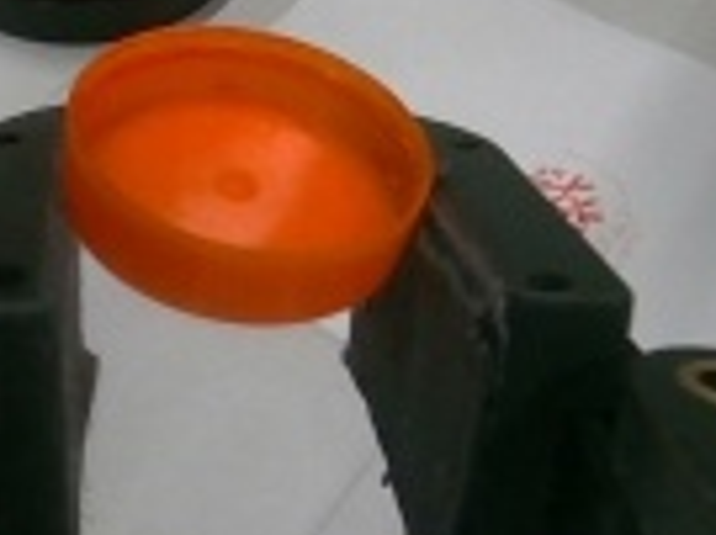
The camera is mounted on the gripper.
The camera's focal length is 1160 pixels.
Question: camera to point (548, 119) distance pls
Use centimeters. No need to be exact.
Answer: The range from the camera to point (548, 119) is 24 centimeters.

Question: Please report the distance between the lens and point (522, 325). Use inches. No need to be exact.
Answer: The distance from the camera to point (522, 325) is 3 inches.

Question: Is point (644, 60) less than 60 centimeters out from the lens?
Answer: Yes.

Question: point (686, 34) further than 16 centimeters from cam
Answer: Yes.

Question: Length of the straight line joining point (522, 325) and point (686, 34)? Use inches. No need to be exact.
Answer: A string stretched from point (522, 325) to point (686, 34) would measure 8 inches.

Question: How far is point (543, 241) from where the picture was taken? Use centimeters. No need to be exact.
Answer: In camera coordinates, point (543, 241) has a depth of 9 centimeters.

